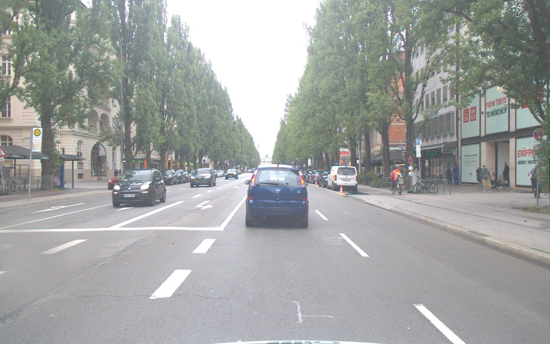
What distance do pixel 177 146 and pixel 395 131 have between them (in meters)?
33.8

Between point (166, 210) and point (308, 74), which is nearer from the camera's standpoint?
point (166, 210)

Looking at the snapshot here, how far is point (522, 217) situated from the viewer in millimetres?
14979

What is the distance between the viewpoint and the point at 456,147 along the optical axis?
4226cm

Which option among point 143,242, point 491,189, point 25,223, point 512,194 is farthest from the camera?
point 491,189

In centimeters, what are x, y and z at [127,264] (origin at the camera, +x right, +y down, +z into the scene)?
(-243, 145, 741)

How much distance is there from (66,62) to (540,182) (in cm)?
3033

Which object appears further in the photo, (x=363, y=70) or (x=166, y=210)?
(x=363, y=70)

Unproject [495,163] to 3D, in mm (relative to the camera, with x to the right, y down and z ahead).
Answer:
(17309, -459, 37099)

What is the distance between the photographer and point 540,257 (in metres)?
8.42

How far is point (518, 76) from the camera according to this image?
54.8ft

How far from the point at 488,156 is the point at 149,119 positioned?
121 feet

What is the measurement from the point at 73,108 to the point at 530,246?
102 ft

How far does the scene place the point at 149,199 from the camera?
62.2ft

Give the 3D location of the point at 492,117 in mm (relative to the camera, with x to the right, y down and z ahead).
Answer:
(16609, -3805, 36053)

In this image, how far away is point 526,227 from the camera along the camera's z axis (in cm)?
1241

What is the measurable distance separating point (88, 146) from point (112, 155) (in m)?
8.93

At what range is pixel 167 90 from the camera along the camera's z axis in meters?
72.1

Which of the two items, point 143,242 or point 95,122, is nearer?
point 143,242

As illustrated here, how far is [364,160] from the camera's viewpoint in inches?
1912

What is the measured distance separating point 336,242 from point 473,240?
3.52 m

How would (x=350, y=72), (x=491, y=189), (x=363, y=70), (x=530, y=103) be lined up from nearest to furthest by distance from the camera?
1. (x=530, y=103)
2. (x=491, y=189)
3. (x=363, y=70)
4. (x=350, y=72)

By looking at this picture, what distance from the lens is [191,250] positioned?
8.76 metres
